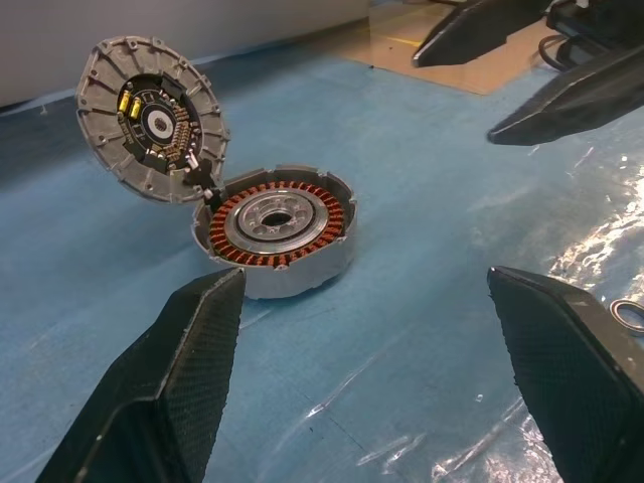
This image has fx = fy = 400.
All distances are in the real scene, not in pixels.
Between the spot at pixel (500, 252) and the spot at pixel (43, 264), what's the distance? Roughly 29.6 cm.
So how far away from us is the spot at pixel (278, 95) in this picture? Roughly 45.8 cm.
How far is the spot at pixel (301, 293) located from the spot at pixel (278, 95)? Roughly 31.0 cm.
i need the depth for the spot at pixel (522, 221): Roughly 26.6 cm.
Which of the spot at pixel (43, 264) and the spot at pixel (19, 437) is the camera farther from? The spot at pixel (43, 264).
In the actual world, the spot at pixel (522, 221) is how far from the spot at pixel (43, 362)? Roughly 29.7 cm.
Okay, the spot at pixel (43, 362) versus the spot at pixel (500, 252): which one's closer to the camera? The spot at pixel (43, 362).
